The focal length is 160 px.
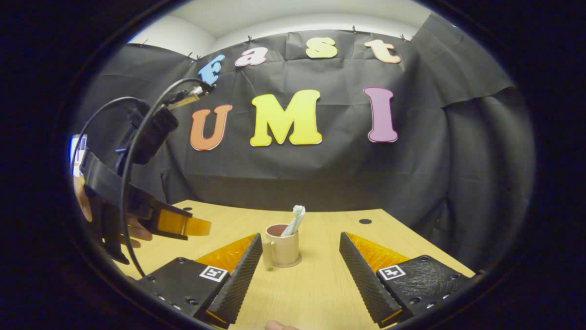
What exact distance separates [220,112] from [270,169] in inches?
19.76

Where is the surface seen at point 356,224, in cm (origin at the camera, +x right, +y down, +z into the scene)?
(23.8, 26.0, 52.0)

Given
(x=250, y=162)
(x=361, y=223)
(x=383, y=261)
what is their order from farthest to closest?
(x=250, y=162)
(x=361, y=223)
(x=383, y=261)

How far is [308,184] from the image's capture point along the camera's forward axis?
70.1 centimetres

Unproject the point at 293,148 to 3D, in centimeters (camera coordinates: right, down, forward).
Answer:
(0.2, -8.6, 71.5)

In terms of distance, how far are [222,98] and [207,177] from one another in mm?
547

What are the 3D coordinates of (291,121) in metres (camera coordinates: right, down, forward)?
(-0.011, -0.235, 0.715)

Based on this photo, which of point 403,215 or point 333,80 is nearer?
point 403,215

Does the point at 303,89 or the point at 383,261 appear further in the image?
the point at 303,89

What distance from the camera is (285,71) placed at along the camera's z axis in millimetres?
733

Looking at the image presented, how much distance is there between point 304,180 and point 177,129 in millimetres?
968

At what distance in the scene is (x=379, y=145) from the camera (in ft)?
1.965

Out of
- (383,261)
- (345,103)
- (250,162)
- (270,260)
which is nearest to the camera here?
(383,261)

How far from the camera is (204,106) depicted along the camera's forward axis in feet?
2.753

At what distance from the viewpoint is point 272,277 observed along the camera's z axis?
264 mm

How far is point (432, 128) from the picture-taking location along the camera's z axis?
0.514 m

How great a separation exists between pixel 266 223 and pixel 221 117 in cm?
69.1

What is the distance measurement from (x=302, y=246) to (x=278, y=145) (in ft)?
1.667

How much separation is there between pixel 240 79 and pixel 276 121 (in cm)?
44.2

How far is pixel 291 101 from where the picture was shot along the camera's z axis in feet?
2.339

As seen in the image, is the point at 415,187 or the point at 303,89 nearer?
the point at 415,187

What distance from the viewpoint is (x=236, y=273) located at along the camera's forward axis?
7.3 cm

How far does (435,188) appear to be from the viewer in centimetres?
52.2
